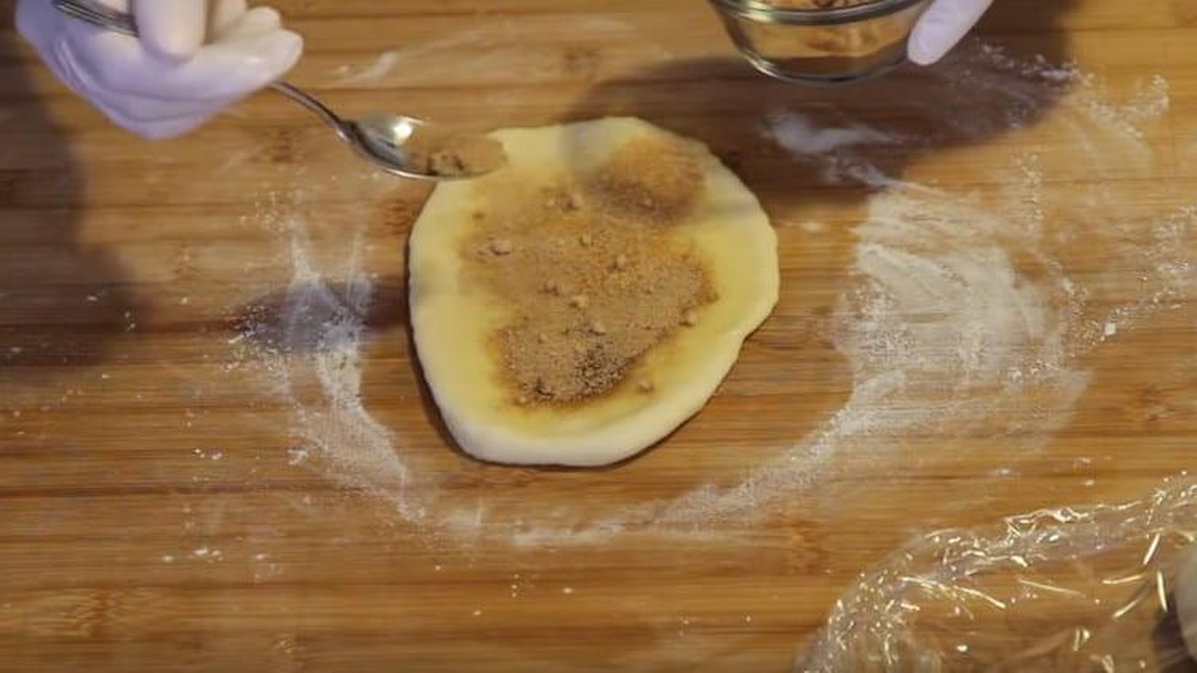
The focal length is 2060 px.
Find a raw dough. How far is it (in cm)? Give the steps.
Pixel: (492, 313)
Endpoints: (428, 380), (757, 201)
Size in the image = √((757 - 428)² + (380 - 201)²) = 375 px
Physical size ≈ 12.4 cm
Distance = focal length × physical size / size in the image = 2060 × 12.4 / 375 = 68.1 cm
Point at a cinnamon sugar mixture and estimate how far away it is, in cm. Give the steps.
Pixel: (592, 273)
Endpoints: (516, 397), (682, 145)
Size in the image = √((682 - 516)² + (397 - 145)²) = 302 px
Physical size ≈ 10.1 cm
Distance = focal length × physical size / size in the image = 2060 × 10.1 / 302 = 68.9 cm
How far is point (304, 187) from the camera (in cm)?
72.5
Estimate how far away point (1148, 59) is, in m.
0.726
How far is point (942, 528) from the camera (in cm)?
64.1
